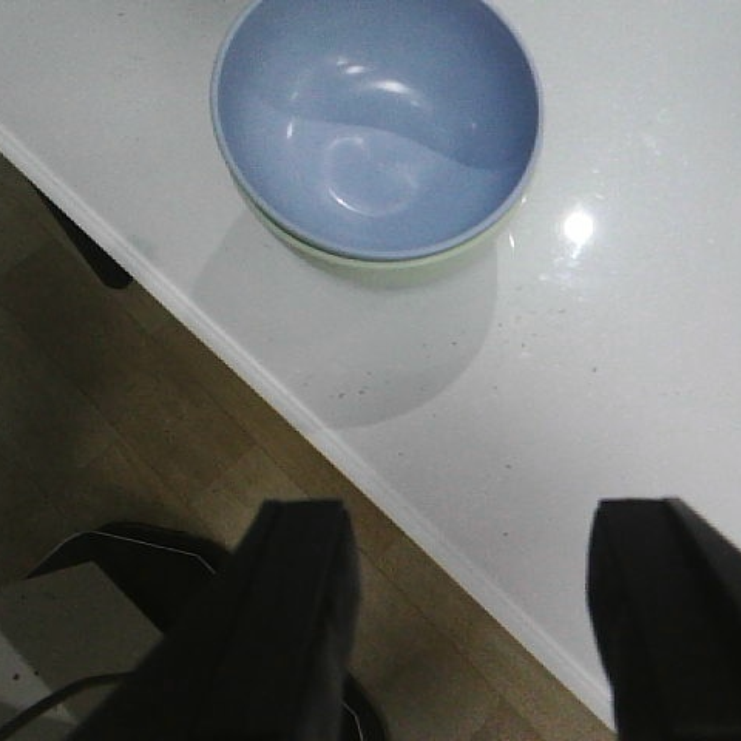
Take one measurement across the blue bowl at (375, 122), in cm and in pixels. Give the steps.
Physical size ≈ 13.2 cm
Opposite edges: (215, 130), (537, 130)
Size in the image = 537 - 215 = 322 px
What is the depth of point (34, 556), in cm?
106.1
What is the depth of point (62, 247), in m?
1.243
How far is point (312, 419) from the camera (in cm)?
33.7
